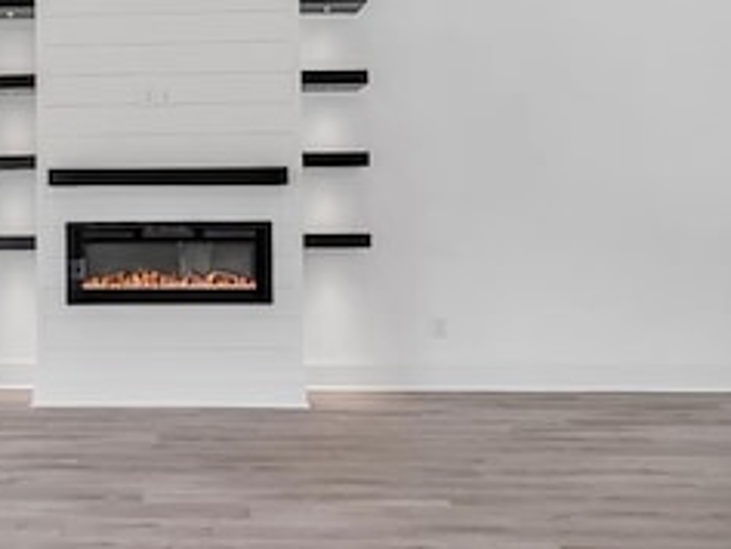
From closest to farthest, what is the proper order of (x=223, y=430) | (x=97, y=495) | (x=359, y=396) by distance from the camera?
(x=97, y=495) → (x=223, y=430) → (x=359, y=396)

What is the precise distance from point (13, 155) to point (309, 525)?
3335 millimetres

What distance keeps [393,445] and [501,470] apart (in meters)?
0.56

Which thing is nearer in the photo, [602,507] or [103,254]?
[602,507]

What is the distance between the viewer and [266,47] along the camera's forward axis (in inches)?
225

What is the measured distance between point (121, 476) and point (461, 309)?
9.56ft

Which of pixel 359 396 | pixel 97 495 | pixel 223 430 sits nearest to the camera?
pixel 97 495

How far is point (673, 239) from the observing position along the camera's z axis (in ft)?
22.0

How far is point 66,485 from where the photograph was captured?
3972mm

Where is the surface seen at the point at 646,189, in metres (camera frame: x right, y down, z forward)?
(1.66, -0.55, 6.67)

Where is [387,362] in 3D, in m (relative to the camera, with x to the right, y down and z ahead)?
(0.09, 0.54, 6.45)

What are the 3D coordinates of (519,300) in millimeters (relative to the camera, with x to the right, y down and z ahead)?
(898, 143, 6581)

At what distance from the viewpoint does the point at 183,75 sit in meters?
5.65

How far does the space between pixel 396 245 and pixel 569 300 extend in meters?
1.11

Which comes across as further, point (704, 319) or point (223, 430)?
point (704, 319)

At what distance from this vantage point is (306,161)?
6059mm

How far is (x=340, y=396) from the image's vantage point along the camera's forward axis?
6.19 m

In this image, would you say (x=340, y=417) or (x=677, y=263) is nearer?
(x=340, y=417)

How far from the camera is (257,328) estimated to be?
5.82m

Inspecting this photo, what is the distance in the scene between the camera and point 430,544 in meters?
3.58

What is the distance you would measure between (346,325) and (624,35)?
2499 millimetres

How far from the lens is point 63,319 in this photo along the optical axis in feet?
18.4

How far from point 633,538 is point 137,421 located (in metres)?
2.58
